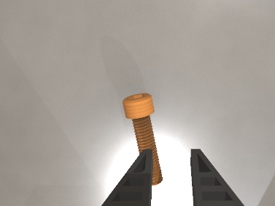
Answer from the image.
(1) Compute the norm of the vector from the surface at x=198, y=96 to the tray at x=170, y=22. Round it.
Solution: 0.05 m.
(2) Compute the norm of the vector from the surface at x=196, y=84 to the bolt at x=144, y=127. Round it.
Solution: 0.04 m.
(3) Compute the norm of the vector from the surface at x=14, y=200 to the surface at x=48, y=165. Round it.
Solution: 0.04 m.
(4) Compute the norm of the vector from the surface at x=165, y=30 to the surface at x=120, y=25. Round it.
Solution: 0.03 m.
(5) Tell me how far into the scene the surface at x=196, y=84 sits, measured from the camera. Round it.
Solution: 0.18 m.
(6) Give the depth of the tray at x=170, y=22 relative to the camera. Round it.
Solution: 0.18 m.
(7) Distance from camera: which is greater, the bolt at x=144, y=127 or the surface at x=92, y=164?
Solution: The surface at x=92, y=164.
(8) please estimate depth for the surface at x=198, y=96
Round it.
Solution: 0.19 m.
